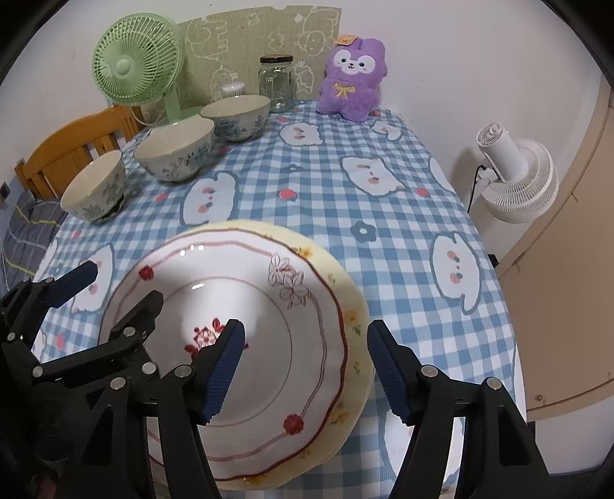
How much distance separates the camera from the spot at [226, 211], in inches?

10.5 inches

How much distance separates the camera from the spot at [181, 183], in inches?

11.9 inches

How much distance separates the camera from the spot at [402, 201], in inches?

11.2 inches

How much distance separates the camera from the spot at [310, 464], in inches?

3.9 inches

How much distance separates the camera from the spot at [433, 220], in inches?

10.5 inches

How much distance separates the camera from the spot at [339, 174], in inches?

12.2 inches

